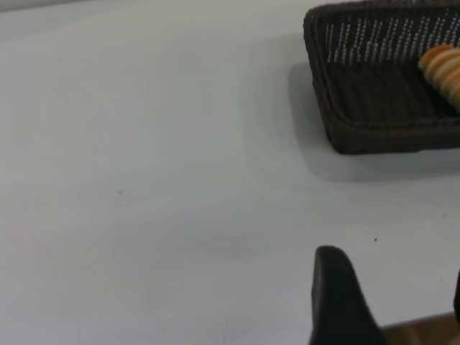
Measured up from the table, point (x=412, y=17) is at 0.081 metres.
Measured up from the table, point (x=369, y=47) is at 0.041 metres.
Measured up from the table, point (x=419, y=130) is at 0.094 metres.
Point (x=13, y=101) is 0.000 metres above the table.
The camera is 0.451 metres above the table.
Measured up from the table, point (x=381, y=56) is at 0.026 metres.
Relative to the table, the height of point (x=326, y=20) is 0.086 metres.
